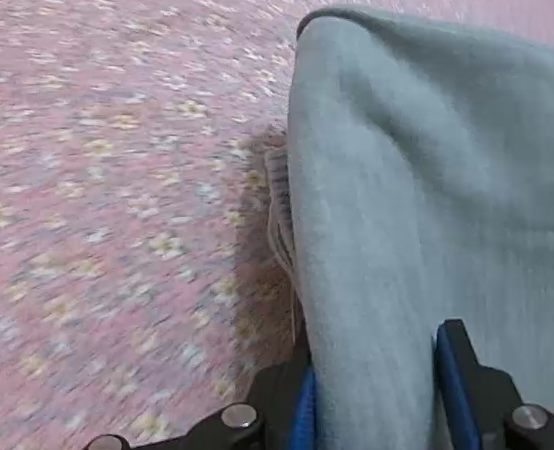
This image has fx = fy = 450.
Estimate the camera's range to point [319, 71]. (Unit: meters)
about 0.13 m
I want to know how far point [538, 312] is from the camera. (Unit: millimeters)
about 122 mm
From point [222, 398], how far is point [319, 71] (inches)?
about 4 in
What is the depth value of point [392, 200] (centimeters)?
about 12 cm
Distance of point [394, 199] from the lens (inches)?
about 5 in
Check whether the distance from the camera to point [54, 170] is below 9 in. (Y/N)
Y
